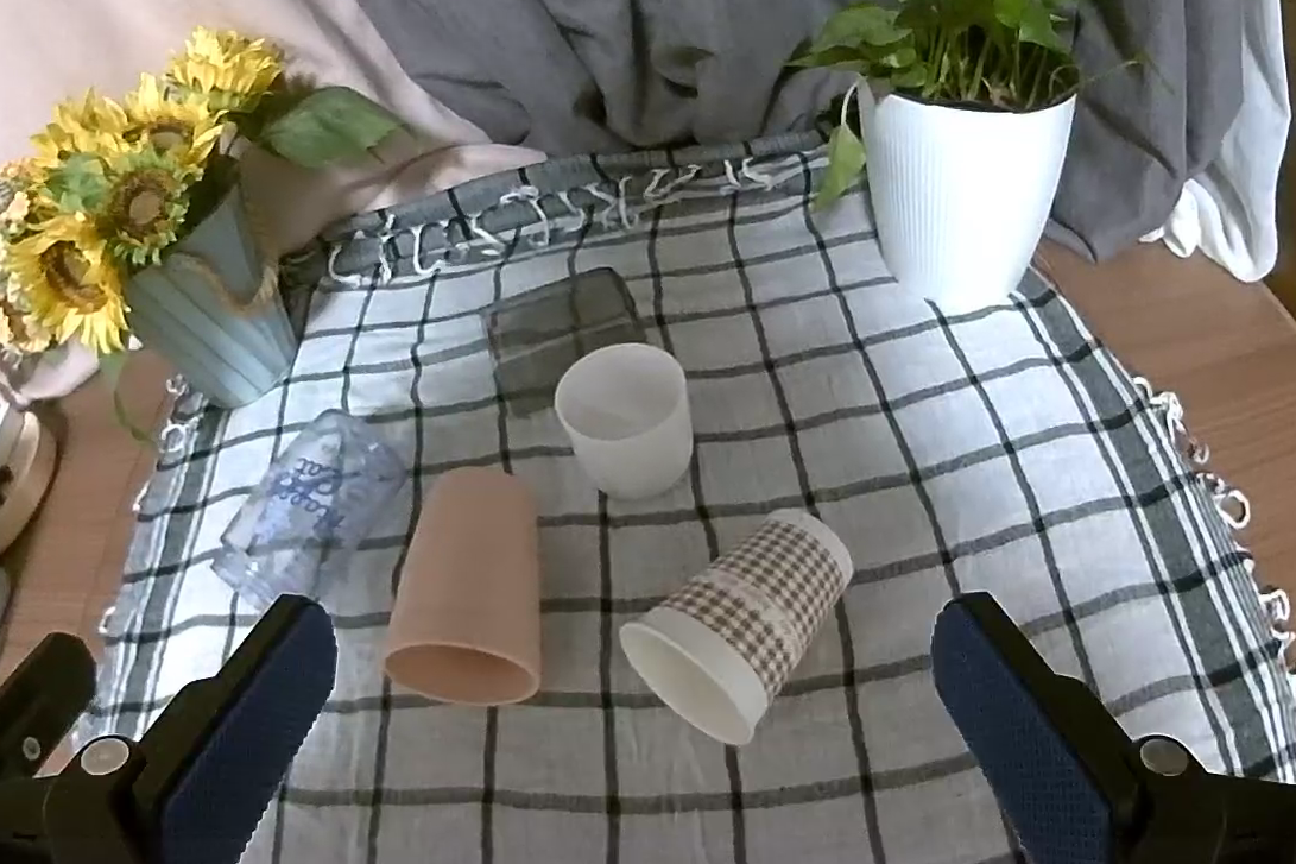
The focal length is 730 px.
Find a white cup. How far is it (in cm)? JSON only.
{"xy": [625, 418], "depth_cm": 37.5}
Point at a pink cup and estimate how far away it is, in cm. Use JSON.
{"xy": [471, 591], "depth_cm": 31.2}
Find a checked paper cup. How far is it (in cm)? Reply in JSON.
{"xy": [741, 626], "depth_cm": 27.7}
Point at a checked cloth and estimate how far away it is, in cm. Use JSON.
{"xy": [623, 858], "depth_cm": 27.3}
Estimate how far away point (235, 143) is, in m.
0.491
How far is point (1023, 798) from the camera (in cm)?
7.4
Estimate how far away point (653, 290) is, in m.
0.522
